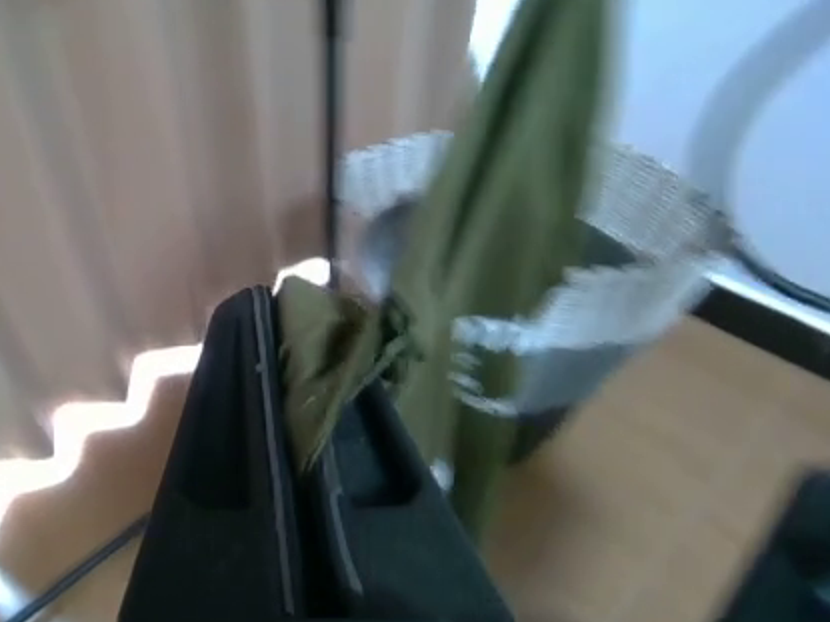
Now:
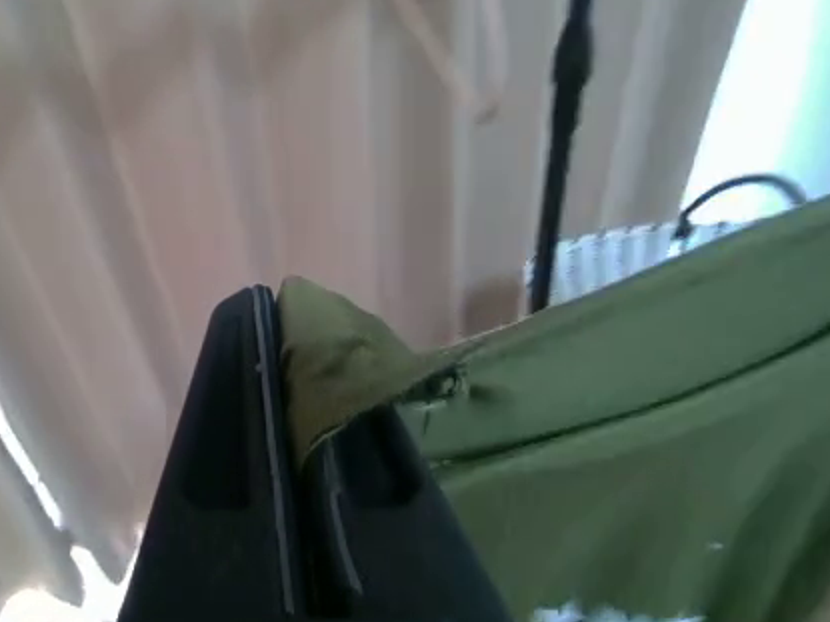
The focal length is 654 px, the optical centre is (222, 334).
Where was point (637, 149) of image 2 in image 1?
[421, 65]
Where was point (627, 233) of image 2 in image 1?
[412, 141]
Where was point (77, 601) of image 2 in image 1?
out of view
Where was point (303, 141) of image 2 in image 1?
[99, 64]
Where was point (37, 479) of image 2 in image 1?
out of view
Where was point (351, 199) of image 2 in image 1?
[157, 123]
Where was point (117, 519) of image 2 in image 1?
out of view
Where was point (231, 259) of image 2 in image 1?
[39, 192]
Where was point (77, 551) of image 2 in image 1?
out of view
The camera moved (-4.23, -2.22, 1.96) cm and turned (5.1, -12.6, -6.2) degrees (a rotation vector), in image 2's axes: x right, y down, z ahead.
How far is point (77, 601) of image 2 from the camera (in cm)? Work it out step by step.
Same point in image 1: out of view, so can't triangulate
Depth by eye ≈ 110.6 cm
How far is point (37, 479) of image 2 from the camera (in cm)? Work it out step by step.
Same point in image 1: out of view, so can't triangulate
Depth by eye ≈ 93.8 cm
